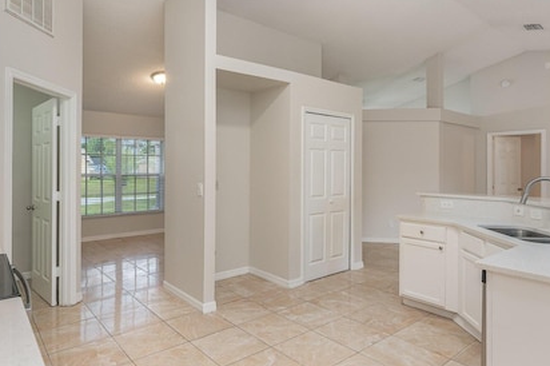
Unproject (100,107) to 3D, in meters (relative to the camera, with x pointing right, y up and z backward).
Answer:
(-3.05, 1.32, -5.93)

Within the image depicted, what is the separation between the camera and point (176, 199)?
368cm

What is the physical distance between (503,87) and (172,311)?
745 centimetres

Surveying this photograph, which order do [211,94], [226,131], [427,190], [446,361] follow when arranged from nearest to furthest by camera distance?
1. [446,361]
2. [211,94]
3. [226,131]
4. [427,190]

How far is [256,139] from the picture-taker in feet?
14.3

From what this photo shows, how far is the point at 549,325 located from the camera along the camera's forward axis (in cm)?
172

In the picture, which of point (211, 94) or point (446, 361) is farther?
point (211, 94)

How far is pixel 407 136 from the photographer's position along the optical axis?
260 inches

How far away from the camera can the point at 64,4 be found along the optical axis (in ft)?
10.0

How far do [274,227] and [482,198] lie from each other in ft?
6.77

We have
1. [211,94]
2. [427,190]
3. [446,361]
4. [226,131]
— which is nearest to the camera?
[446,361]

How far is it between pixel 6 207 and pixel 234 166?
2.44 m

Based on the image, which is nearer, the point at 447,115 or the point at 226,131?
the point at 226,131

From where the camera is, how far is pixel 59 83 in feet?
9.80

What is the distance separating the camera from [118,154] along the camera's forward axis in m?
6.43

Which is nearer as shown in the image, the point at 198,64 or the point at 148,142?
the point at 198,64

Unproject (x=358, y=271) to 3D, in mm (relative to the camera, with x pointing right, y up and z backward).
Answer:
(1038, -1118, -4803)

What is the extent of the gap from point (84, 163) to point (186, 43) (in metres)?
3.78

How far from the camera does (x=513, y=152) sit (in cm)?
798

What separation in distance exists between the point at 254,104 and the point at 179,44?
3.93 feet

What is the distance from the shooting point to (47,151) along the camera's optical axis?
3285mm

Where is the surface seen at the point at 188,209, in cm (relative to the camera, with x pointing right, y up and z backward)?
(-86, -25, -348)

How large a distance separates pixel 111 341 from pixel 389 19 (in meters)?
4.97
